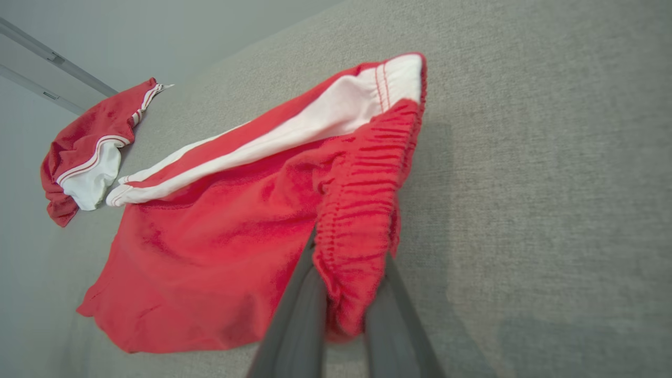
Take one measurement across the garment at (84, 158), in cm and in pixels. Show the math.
Actual size ≈ 24.7 cm
Edges: (50, 216), (125, 90)
Apparent size = √((125 − 50)² + (216 − 90)²) = 147 px
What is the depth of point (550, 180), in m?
0.103
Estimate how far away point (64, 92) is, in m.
0.770
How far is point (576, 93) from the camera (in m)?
0.110
